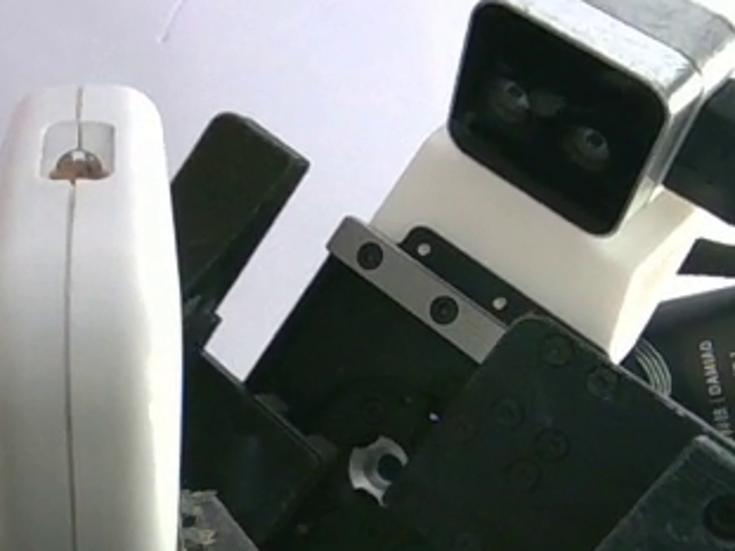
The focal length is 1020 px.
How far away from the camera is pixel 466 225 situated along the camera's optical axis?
231 millimetres

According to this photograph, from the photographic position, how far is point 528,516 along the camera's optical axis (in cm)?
20.6

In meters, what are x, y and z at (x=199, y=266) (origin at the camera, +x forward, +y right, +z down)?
(0.214, -0.035, -0.002)

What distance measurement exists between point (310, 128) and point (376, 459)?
1.910 feet

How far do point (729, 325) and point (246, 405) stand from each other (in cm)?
12.0

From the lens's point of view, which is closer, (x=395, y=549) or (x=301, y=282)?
(x=395, y=549)

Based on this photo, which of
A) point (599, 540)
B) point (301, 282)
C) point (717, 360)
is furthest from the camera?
point (301, 282)

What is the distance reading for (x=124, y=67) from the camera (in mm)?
736

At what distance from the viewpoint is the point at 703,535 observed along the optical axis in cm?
18.4

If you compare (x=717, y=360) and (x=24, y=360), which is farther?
(x=717, y=360)

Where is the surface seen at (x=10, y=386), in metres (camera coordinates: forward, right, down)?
(0.073, -0.027, 0.008)

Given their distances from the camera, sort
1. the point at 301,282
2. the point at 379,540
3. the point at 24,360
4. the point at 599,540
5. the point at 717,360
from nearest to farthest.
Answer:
the point at 24,360 < the point at 599,540 < the point at 379,540 < the point at 717,360 < the point at 301,282

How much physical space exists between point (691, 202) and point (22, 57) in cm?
60.2

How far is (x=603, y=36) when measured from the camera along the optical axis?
19.6cm

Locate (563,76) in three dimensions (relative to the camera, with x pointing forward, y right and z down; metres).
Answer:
(0.200, 0.033, -0.035)

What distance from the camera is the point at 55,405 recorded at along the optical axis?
0.074 meters

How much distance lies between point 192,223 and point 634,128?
0.281ft

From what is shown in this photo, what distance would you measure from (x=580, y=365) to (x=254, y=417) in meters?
0.068

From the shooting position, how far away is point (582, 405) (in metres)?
0.205

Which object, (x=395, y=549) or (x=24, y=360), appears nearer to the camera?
(x=24, y=360)

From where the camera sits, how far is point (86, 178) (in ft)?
0.281

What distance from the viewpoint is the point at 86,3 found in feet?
2.341
